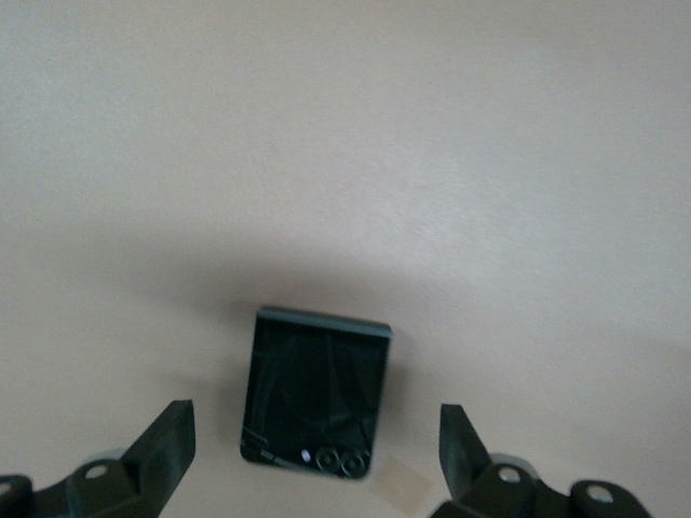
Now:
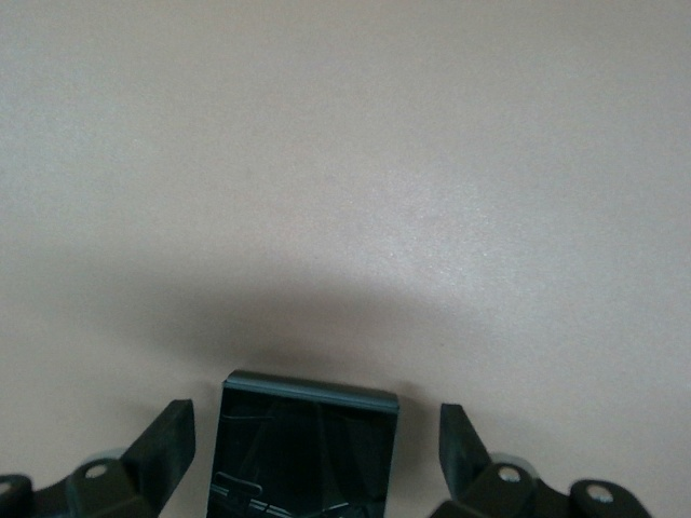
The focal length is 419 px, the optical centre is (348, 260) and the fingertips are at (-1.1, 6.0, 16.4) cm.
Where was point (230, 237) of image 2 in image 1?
[259, 200]
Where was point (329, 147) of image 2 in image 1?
[338, 128]
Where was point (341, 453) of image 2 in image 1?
[346, 368]
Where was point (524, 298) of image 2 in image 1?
[491, 251]
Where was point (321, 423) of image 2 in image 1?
[330, 350]
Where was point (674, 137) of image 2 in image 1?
[616, 123]
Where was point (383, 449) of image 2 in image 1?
[378, 365]
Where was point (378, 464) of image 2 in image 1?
[374, 377]
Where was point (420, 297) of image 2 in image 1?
[410, 250]
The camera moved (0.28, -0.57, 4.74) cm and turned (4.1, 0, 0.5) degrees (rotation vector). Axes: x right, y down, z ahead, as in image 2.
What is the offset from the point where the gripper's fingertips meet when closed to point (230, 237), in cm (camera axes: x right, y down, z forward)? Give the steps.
Match in image 1: (259, 200)
Lens distortion: small
Corrected for the turn = (259, 200) rotated by (-4.1, 0, -0.5) degrees = (259, 231)
Parallax in x = 259 − 230 = 29 px
Pixels from centre = 259 − 348 = -89 px
Depth = (focal length × move right − pixels from centre × move ahead) / parallax = (419 × 0.28 − (-89) × 4.74) / 29 = (117.32 − (-421.86)) / 29 = 539.18 / 29 = 18.6 cm
Right of the camera = (x − centre x) × depth / focal length = (230 − 348) × 18.6 / 419 = -5.2 cm
Down from the camera = (y − centre y) × depth / focal length = (237 − 260) × 18.6 / 419 = -1.0 cm
Offset = (right, down, depth) − fingertips = (-5.2, -1.0, 18.6) − (-1.1, 6.0, 16.4) = (-4.1, -7.0, 2.2) cm
Between the fingers? no
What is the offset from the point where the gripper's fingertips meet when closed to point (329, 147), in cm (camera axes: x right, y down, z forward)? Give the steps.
Match in image 1: (338, 128)
Lens distortion: small
Corrected for the turn = (338, 128) rotated by (-4.1, 0, -0.5) degrees = (337, 160)
Parallax in y = 160 − 147 = 13 px
Pixels from centre = 160 − 260 = -100 px
Depth = (focal length × move down − pixels from centre × move ahead) / parallax = (419 × (-0.57) − (-100) × 4.74) / 13 = (-238.83 − (-474)) / 13 = 235.17 / 13 = 18.1 cm
Right of the camera = (x − centre x) × depth / focal length = (329 − 348) × 18.1 / 419 = -0.8 cm
Down from the camera = (y − centre y) × depth / focal length = (147 − 260) × 18.1 / 419 = -4.9 cm
Offset = (right, down, depth) − fingertips = (-0.8, -4.9, 18.1) − (-1.1, 6.0, 16.4) = (0.3, -10.9, 1.7) cm
Between the fingers? no
